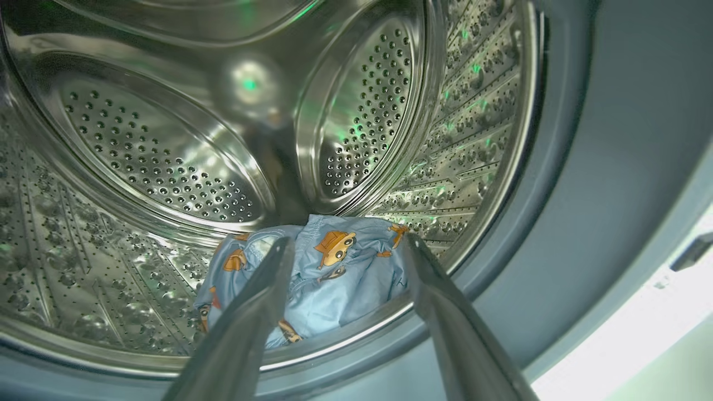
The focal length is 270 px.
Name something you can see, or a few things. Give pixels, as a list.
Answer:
- clothes (335, 273)
- steel drum (156, 150)

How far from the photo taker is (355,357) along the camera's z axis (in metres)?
0.223

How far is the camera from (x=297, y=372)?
0.221 metres
